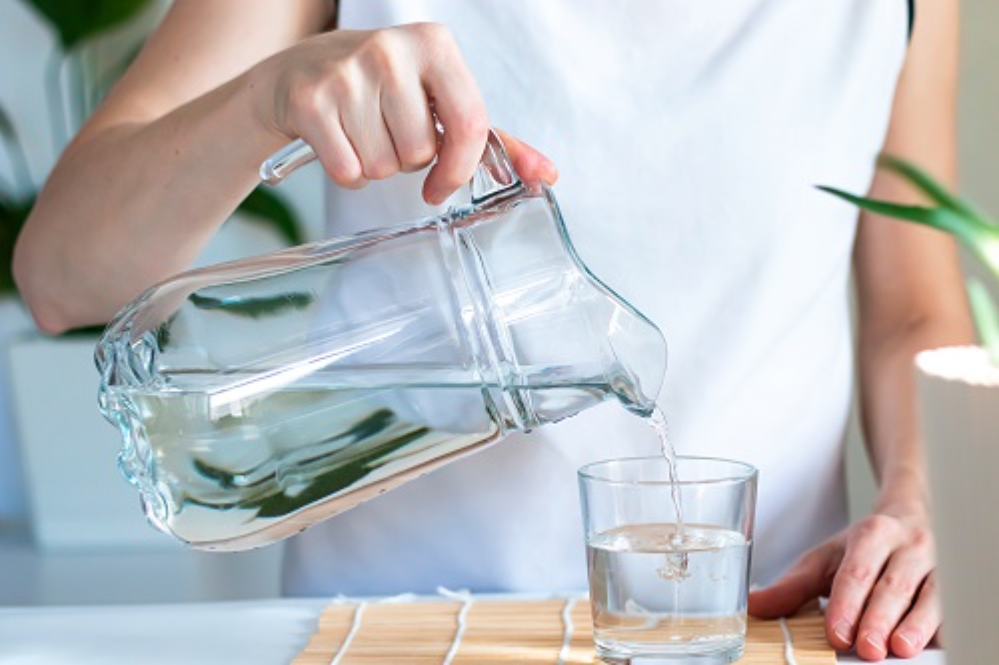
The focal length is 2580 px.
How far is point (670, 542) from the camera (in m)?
1.146
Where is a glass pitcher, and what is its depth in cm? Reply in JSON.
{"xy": [364, 364], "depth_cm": 112.2}
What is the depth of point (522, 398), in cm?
111.8
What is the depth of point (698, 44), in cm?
153.3
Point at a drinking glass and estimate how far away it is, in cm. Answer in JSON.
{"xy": [668, 556], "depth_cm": 113.3}
